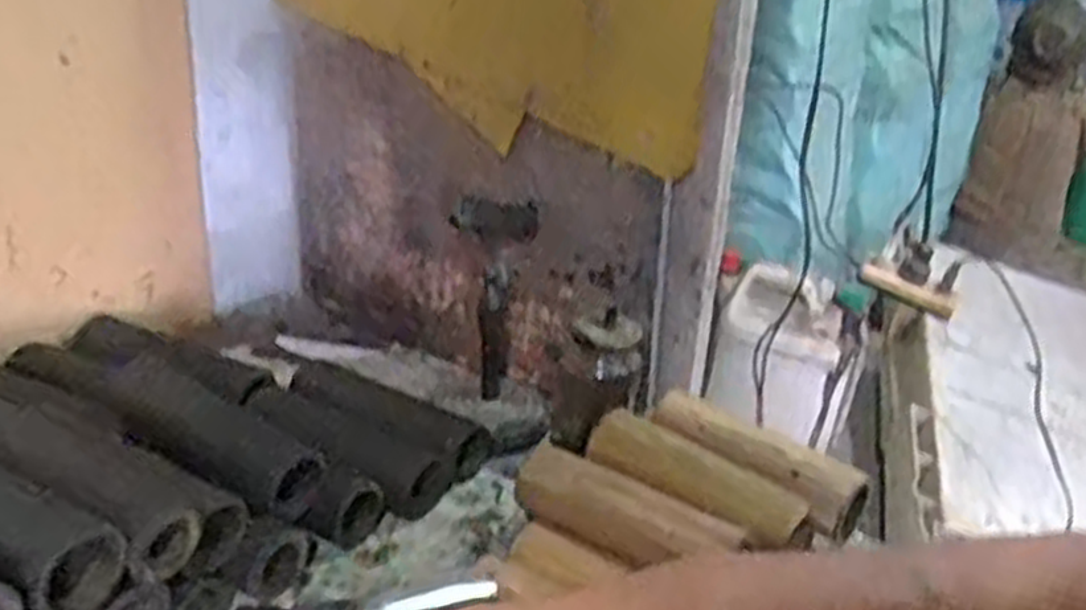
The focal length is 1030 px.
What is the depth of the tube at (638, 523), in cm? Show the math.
Opposite edges: (531, 452), (740, 550)
True size: about 16.2 cm
Size in the image = sqrt((740 - 531)^2 + (550 - 452)^2) = 231 px
Depth = focal length * true size / size in the image = 1030 * 16.2 / 231 = 72.2 cm
